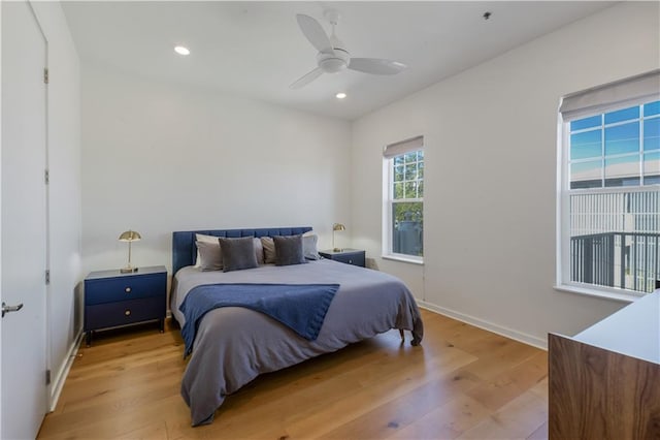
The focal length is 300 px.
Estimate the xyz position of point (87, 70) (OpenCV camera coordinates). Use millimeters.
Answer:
(-2567, -1575, 3201)

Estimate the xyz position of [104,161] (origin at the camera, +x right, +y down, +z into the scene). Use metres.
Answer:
(-2.45, -0.63, 3.30)

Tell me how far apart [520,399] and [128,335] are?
354cm

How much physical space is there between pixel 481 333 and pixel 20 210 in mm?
3721

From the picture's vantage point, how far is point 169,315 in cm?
355

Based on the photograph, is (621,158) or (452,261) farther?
(452,261)

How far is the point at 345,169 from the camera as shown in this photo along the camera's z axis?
5156 mm

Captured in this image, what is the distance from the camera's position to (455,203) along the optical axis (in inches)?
140

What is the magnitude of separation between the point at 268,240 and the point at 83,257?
1.96 metres

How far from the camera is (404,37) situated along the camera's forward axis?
275 cm

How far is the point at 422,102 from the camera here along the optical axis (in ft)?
12.8

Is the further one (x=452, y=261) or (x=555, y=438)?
(x=452, y=261)

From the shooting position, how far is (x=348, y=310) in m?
2.53

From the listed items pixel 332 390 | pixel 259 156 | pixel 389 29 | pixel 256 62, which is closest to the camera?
pixel 332 390

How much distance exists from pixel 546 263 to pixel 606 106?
137 centimetres

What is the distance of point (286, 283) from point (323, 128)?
299 cm

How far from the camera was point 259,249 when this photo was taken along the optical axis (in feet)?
12.4

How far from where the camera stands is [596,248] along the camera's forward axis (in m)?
2.62

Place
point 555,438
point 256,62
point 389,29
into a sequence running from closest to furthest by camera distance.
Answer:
1. point 555,438
2. point 389,29
3. point 256,62

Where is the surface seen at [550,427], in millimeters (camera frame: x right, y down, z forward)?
(773, 726, 1063)

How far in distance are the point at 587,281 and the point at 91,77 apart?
5.25 meters

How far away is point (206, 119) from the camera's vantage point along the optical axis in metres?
3.88
